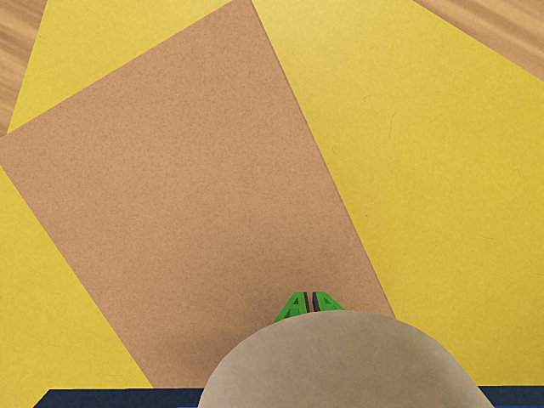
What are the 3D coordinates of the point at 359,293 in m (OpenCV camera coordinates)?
(0.037, 0.037, 0.121)

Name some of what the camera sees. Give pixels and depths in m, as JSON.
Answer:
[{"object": "box", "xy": [192, 197], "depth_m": 0.114}]

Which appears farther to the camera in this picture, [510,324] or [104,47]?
[510,324]

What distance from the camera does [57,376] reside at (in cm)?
21.5

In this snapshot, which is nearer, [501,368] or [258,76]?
[258,76]

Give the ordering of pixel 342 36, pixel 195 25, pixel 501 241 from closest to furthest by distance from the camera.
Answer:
pixel 195 25 < pixel 342 36 < pixel 501 241

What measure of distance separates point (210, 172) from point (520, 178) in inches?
7.02

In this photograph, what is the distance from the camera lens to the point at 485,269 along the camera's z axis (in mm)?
182

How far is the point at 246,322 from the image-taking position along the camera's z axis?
0.413 feet

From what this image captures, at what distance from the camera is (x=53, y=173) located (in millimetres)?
114

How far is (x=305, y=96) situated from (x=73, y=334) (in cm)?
22.6

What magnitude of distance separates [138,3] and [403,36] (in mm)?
143

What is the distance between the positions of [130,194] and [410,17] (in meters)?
0.16

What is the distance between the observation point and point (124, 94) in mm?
106

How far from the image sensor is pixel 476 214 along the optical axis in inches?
6.88

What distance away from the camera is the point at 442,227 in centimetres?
17.7

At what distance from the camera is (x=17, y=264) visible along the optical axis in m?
0.20

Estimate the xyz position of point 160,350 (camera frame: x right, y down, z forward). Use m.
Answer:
(-0.051, 0.066, 0.131)
